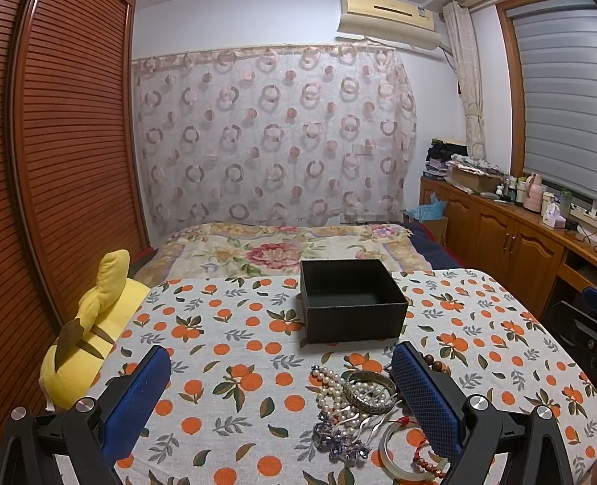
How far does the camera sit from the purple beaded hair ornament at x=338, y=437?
0.19m

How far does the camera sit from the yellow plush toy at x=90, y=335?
0.43m

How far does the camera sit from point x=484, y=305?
0.40m

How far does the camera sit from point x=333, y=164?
2.19m

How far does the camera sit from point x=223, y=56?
1.77m

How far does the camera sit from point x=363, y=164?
2.20m

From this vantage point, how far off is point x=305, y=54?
1.84m

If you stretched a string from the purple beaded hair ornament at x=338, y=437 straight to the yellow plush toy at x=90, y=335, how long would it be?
0.53m

